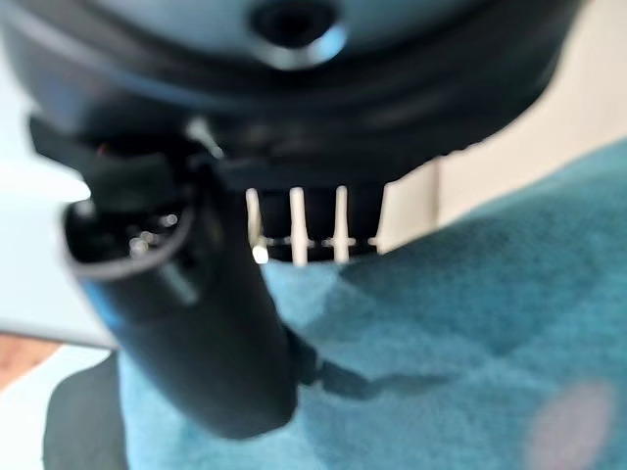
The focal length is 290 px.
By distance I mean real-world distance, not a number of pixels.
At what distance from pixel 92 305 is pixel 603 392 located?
0.422ft

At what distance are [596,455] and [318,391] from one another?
3.30 inches

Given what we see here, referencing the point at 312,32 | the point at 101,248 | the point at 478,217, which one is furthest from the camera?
the point at 478,217

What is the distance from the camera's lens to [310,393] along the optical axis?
10.9 cm

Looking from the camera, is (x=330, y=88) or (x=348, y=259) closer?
(x=330, y=88)

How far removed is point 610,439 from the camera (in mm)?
76

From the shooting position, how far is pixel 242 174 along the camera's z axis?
62mm

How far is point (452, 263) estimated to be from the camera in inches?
4.06

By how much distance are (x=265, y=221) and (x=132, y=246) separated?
7.1cm

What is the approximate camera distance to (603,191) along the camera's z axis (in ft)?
0.31

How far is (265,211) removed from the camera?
12.9 cm

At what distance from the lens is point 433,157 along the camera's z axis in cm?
6.4

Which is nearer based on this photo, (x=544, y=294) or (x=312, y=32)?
(x=312, y=32)

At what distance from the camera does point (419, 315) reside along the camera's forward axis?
10.1 cm

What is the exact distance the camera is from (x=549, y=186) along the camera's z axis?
0.372 feet

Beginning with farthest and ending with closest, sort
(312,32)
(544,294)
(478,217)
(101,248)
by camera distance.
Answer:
(478,217), (544,294), (101,248), (312,32)

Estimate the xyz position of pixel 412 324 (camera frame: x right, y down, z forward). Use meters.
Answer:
(0.034, 0.027, 0.102)

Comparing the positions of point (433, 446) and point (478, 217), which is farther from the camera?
point (478, 217)

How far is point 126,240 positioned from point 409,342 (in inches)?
3.49

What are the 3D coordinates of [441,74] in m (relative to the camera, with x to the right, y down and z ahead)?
(0.020, -0.027, 0.046)

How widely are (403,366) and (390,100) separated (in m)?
0.08

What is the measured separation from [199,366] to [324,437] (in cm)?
5.8

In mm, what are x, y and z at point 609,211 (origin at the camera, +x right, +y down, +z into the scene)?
(91, -10, 90)
